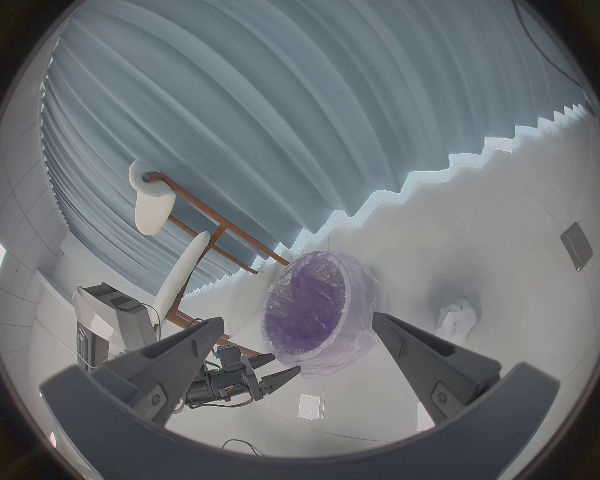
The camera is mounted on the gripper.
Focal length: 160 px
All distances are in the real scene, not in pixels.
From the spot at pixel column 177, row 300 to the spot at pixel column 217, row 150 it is 588 millimeters.
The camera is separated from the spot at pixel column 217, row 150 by 581 millimeters.
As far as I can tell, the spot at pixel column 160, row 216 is 599 millimeters from the camera.
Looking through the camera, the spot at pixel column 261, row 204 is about 736 millimeters away.
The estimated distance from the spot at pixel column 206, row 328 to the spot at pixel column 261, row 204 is 707 millimeters.
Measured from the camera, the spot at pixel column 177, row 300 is 403 millimeters away.
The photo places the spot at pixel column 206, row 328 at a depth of 75 millimeters.
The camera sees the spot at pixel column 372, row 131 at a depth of 415 millimeters.
